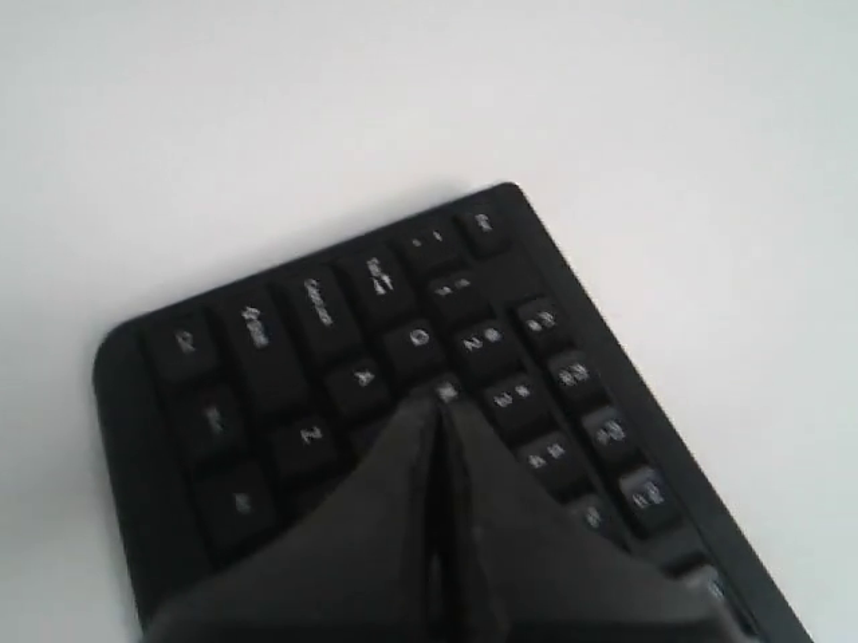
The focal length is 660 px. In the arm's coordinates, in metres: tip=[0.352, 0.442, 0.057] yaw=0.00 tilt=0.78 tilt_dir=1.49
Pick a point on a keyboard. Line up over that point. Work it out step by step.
Keyboard: pixel (246, 394)
Spot straight below the gripper: (407, 520)
Gap right in the image ≈ -0.046 m
Gap up in the image ≈ 0.030 m
Image right, in the arm's axes = (cos(yaw), sin(yaw)) = (cos(0.00), sin(0.00)) = (1.000, 0.000)
Image up, in the arm's axes = (-sin(yaw), cos(yaw)) = (0.000, 1.000)
Move = gap right × image right + gap up × image up = -0.046 × (1.000, 0.000) + 0.030 × (0.000, 1.000) = (-0.046, 0.030) m
New position = tip + move = (0.352, 0.442) + (-0.046, 0.030) = (0.306, 0.472) m
Distance to move = √((-0.046)² + 0.030²) = 0.055 m
Lined up already (within 0.02 m)? 0.055 ≥ 0.02, so no
